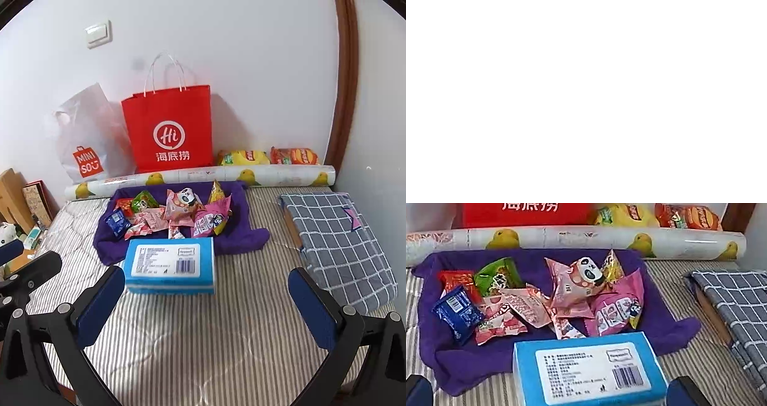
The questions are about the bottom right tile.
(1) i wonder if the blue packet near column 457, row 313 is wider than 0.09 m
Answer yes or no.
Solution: no
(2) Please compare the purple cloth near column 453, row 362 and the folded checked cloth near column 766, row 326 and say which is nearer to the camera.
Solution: the purple cloth
